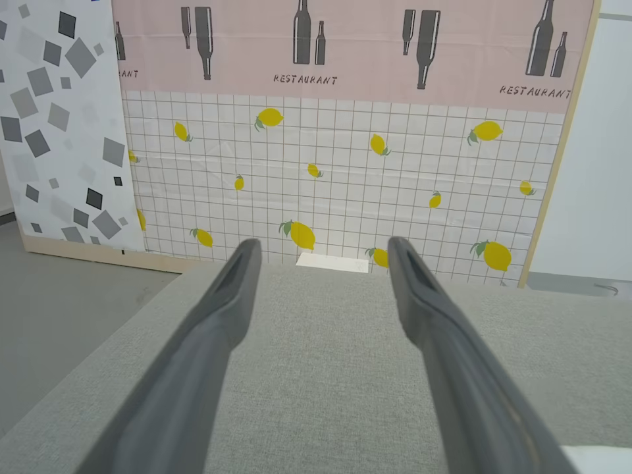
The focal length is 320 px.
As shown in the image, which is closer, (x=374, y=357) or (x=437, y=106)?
(x=374, y=357)

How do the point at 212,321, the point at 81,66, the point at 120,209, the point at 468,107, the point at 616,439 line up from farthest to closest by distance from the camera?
the point at 120,209 → the point at 81,66 → the point at 468,107 → the point at 616,439 → the point at 212,321

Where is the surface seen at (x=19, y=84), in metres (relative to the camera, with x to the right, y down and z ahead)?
(-0.969, -0.497, 0.965)

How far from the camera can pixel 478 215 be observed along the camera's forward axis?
3.017 ft

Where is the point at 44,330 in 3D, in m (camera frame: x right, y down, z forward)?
(-0.795, 0.276, 0.905)

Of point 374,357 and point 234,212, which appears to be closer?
point 374,357

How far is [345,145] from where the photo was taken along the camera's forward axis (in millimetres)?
900

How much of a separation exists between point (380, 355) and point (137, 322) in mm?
300

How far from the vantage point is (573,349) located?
346 millimetres

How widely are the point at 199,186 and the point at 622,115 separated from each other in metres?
1.327

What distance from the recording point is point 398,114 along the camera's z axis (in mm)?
851

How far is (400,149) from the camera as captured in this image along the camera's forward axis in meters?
0.883

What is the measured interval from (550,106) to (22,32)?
153.0cm

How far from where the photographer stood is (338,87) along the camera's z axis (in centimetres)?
84.4

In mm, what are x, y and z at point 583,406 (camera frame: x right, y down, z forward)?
(235, 149, 278)

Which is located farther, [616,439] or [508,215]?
[508,215]

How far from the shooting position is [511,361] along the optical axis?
0.328 m

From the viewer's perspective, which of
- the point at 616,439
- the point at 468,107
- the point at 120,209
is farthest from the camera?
the point at 120,209

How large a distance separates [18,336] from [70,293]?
0.211m

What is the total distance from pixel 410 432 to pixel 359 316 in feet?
0.490

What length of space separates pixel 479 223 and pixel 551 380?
693 millimetres

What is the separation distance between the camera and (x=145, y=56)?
2.885 feet

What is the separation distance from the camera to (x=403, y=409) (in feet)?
0.908
